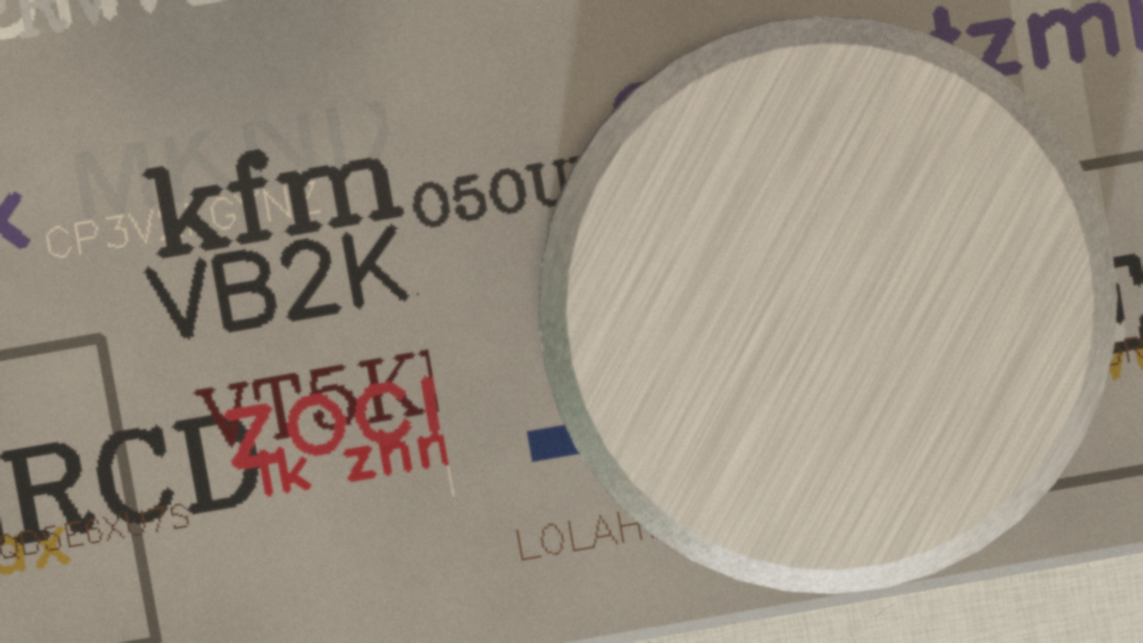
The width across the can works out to 3 inches.
